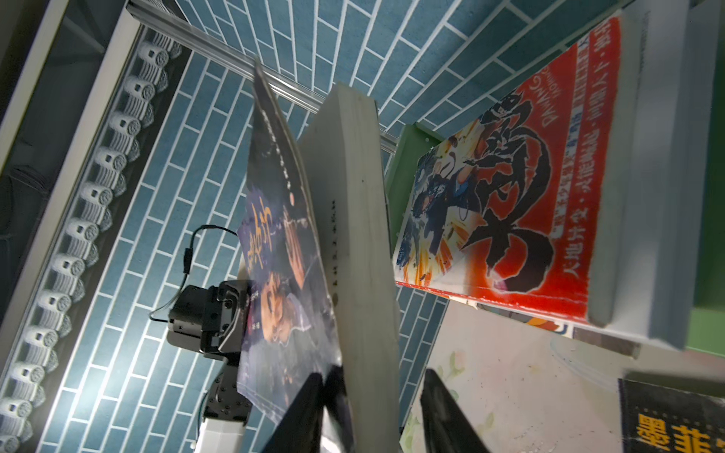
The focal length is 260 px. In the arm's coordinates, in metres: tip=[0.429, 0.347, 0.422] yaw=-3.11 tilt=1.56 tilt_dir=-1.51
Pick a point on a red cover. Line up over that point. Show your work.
Red cover: pixel (510, 196)
Spot straight below the gripper: (365, 382)
Gap right in the image ≈ 0.071 m
Gap up in the image ≈ 0.097 m
Image right, in the arm's axes = (cos(yaw), sin(yaw)) = (cos(-3.11), sin(-3.11)) = (-1.000, -0.032)
Image up, in the arm's axes = (-sin(yaw), cos(yaw)) = (0.032, -1.000)
Move = gap right × image right + gap up × image up = 0.071 × (-1.000, -0.032) + 0.097 × (0.032, -1.000) = (-0.068, -0.099) m
New position = tip + move = (0.429, 0.347) + (-0.068, -0.099) = (0.361, 0.248) m
Length of the move = √((-0.068)² + (-0.099)²) = 0.120 m
Lined up already (within 0.02 m)? 0.120 ≥ 0.02, so no
